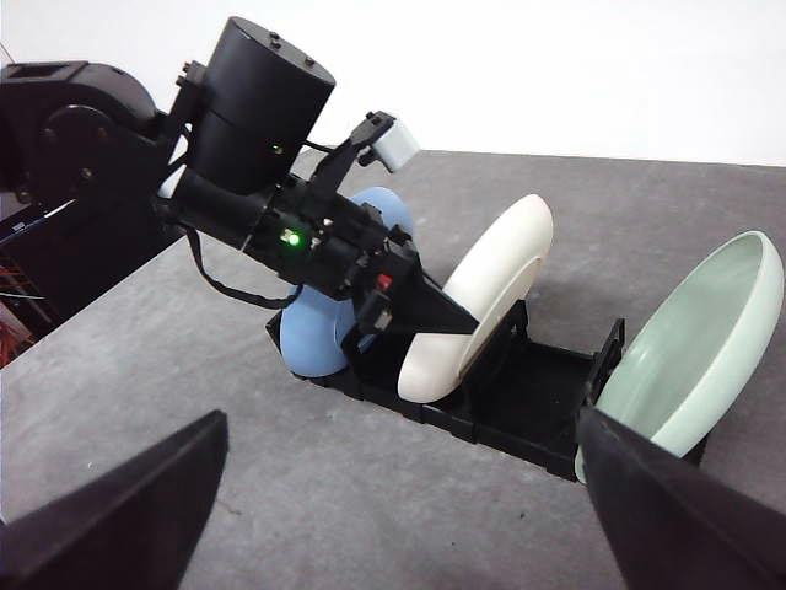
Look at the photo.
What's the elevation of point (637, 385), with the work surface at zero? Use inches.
~1.1 in.
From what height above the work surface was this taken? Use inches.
~15.8 in.
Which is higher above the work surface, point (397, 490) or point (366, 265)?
Point (366, 265).
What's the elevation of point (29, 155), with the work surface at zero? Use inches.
~13.2 in.
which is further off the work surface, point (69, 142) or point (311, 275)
Point (69, 142).
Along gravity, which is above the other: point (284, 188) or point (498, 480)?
Point (284, 188).
